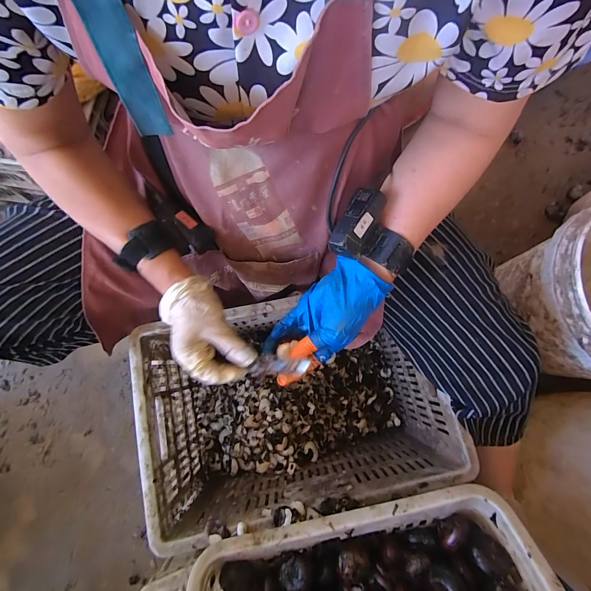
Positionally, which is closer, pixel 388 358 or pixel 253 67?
pixel 253 67

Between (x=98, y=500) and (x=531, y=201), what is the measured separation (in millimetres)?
1309

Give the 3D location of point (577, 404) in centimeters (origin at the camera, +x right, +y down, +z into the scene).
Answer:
(51.7, 20.0, 56.3)

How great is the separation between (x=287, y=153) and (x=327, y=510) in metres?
0.444

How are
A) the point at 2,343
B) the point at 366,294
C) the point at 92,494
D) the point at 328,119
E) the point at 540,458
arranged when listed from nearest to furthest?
the point at 328,119 < the point at 366,294 < the point at 2,343 < the point at 540,458 < the point at 92,494

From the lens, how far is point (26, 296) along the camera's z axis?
364 mm

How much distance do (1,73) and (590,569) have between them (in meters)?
0.840

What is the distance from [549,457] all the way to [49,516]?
99.0cm

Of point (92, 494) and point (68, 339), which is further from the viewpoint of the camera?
point (92, 494)

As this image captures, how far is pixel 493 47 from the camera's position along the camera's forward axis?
205mm

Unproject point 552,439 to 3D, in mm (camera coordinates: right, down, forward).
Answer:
(454, 254, 541)

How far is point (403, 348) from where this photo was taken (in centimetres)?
44.7

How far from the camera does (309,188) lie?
0.331m

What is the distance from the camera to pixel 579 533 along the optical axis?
44.1cm

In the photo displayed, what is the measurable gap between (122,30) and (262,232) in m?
0.225

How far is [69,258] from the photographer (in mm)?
375

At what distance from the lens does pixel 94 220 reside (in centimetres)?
31.1

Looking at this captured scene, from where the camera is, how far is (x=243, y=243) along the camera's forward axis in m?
0.392

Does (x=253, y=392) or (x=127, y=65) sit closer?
(x=127, y=65)

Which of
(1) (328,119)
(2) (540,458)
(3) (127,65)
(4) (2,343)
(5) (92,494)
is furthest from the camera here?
(5) (92,494)

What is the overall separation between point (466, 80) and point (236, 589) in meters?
0.530

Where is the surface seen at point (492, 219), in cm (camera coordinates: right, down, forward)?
(53.3, -20.7, 83.1)

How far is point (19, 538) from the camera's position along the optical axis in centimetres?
65.5
